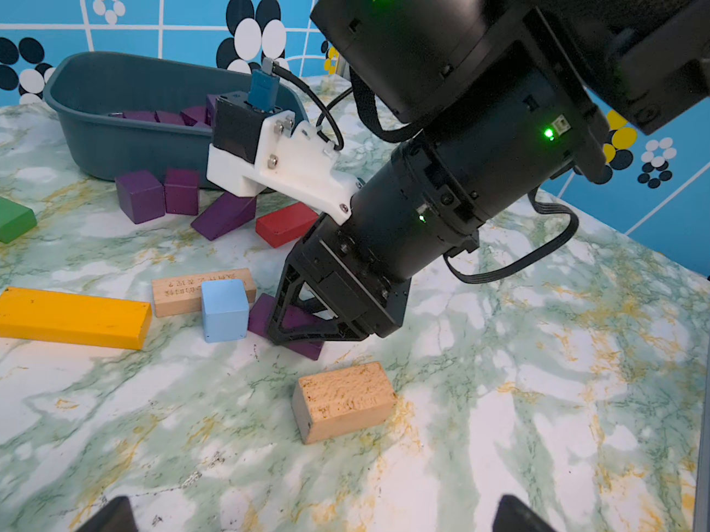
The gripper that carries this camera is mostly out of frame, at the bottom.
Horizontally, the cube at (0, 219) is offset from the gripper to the left.
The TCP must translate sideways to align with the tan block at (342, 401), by 2 centimetres to the right.
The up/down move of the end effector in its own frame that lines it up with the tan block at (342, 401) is 6 centimetres down.
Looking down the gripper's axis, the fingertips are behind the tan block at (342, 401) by 11 centimetres.
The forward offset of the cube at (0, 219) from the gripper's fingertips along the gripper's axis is 22 centimetres.
